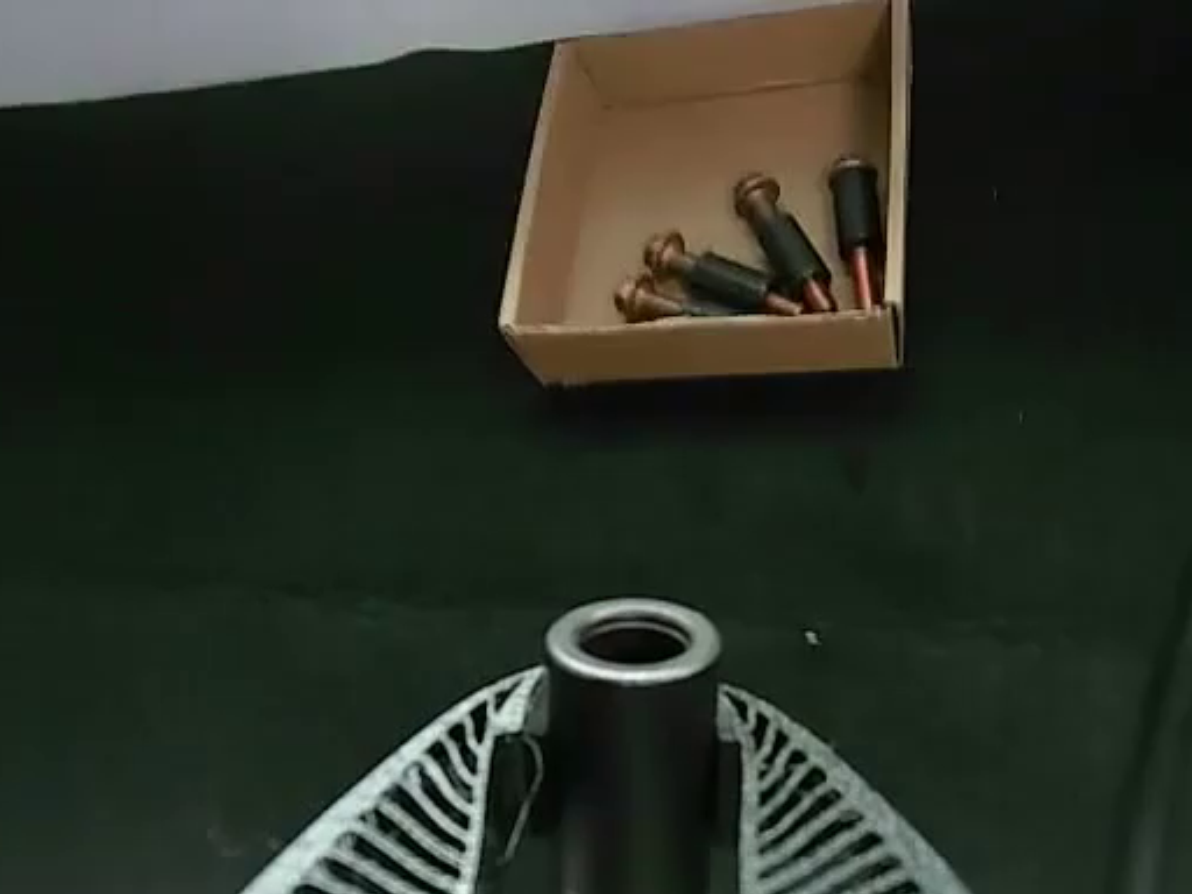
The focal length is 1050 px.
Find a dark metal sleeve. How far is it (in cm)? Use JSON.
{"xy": [611, 722], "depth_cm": 11.7}
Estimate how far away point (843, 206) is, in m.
0.460
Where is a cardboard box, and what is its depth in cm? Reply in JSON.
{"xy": [657, 117], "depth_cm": 53.1}
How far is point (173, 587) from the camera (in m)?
0.494
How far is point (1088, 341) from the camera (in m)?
0.407
